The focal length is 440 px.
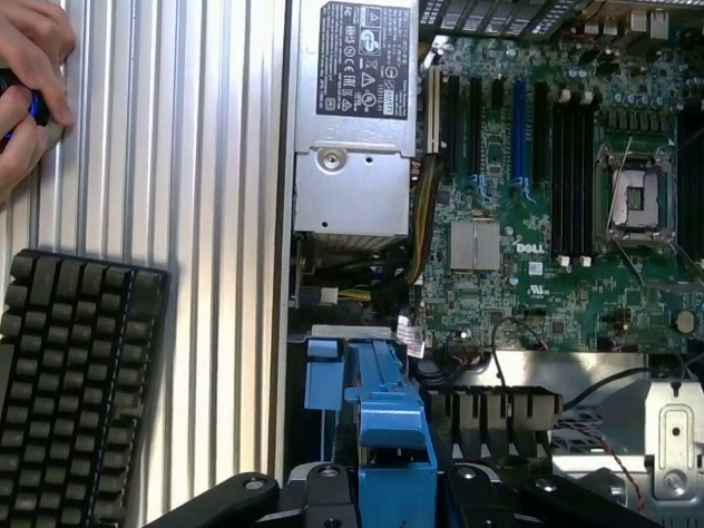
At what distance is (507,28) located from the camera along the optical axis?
15.24 inches

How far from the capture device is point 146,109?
15.52 inches

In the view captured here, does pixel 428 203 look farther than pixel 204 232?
No

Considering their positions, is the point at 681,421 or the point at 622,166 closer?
the point at 681,421

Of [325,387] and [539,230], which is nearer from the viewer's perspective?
[325,387]

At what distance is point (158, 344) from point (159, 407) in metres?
0.058

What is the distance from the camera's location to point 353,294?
12.14 inches

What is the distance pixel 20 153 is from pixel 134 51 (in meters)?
0.135

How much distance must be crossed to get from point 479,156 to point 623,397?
0.227 metres

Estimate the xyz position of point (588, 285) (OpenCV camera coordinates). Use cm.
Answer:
(21.5, 2.0, 39.5)

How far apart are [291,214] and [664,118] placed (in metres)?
0.383

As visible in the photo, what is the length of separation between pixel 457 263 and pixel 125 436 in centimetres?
30.8

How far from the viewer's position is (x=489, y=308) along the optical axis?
0.387 meters

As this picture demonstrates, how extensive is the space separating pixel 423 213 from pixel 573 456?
20.4 cm

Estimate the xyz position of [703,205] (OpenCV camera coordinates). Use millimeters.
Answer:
(326, -54, 402)

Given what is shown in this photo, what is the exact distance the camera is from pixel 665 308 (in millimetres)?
400

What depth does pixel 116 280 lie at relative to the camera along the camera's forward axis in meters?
0.351

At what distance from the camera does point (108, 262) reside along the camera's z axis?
369 millimetres

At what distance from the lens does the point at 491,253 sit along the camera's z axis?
1.250ft

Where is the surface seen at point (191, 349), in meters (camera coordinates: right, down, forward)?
(-0.144, 0.076, 0.390)

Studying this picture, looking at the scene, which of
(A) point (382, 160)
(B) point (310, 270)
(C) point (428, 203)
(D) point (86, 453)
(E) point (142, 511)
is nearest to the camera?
(A) point (382, 160)

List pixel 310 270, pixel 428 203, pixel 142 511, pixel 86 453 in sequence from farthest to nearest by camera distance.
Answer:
pixel 142 511 → pixel 86 453 → pixel 428 203 → pixel 310 270

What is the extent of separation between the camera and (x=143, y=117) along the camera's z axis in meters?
0.394
